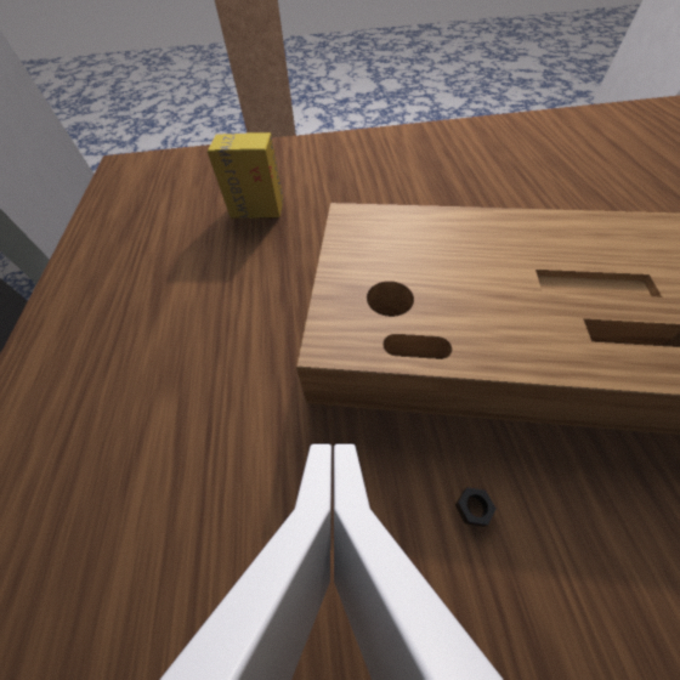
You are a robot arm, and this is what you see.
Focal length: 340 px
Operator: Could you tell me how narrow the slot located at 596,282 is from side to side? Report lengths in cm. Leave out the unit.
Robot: 1.5
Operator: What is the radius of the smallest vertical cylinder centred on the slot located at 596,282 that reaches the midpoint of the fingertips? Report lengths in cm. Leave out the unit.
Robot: 15.4
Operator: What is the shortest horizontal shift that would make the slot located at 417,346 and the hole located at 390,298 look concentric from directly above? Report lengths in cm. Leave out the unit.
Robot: 2.9
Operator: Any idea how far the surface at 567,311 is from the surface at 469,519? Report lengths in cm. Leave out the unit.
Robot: 10.1
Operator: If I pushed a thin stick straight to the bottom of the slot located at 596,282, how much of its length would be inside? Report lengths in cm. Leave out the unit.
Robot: 0.4
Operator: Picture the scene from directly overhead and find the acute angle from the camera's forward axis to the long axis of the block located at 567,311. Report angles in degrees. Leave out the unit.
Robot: 81
